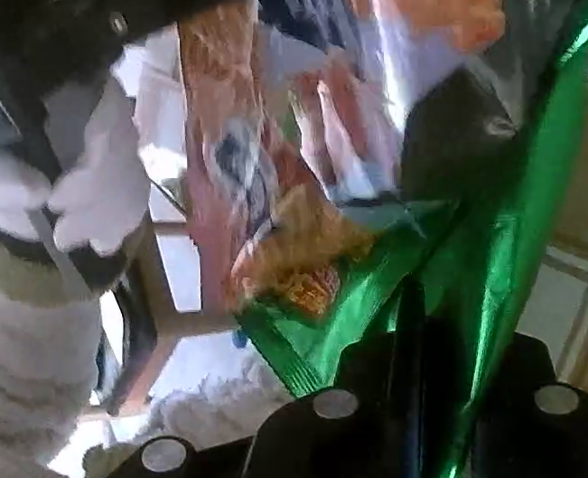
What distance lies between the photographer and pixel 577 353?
13.9 cm

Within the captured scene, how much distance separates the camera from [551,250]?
0.476 feet

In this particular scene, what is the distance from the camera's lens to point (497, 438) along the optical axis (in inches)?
3.03

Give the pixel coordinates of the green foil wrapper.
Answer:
(531, 197)

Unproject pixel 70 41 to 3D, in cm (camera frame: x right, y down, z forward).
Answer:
(-6.5, -5.2, 14.1)

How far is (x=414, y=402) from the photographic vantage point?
0.282 feet

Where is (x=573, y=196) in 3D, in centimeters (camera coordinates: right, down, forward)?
(7.6, -1.1, 13.8)

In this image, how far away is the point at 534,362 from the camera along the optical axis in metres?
0.088

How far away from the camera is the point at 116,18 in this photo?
138 millimetres

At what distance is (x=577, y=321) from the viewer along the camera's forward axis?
13.9 centimetres

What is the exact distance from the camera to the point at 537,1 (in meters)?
0.055
